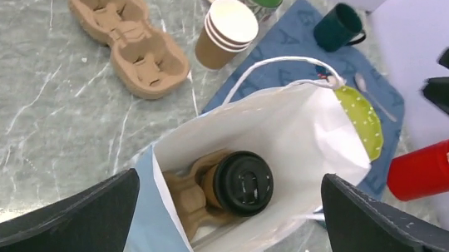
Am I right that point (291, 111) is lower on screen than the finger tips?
No

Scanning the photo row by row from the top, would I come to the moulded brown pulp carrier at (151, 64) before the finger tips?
Yes

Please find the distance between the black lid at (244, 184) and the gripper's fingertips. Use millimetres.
Approx. 283mm

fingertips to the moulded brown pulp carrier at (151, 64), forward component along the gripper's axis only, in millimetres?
Approx. 365mm

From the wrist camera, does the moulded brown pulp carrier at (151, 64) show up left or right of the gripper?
Left

